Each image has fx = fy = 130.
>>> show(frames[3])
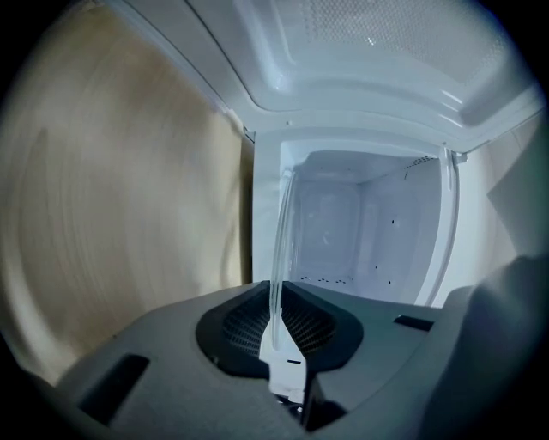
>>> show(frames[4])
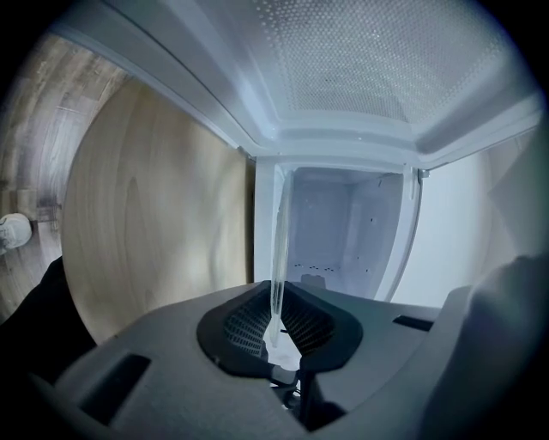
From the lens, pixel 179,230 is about 9.7 cm away.
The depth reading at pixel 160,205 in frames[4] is 7.7 cm.
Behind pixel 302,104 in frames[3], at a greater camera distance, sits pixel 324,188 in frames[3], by 26.3 cm.
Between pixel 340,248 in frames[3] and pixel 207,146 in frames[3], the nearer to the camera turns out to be pixel 207,146 in frames[3].
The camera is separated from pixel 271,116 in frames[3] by 8.7 cm.
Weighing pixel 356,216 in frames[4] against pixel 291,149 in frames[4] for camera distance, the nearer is pixel 291,149 in frames[4].
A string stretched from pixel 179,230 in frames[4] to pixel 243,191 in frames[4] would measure 10.8 cm.
